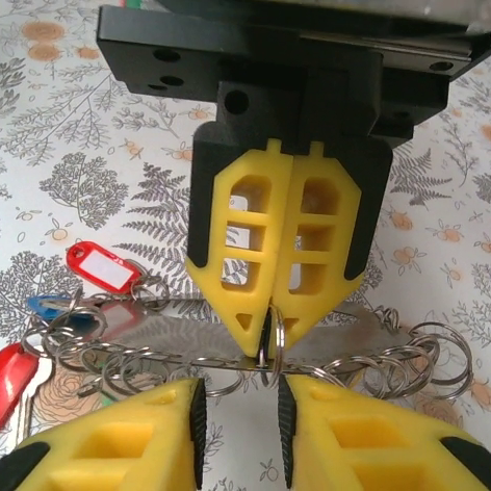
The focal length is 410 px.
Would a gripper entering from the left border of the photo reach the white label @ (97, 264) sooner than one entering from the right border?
yes
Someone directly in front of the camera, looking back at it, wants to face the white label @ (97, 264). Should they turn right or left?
right
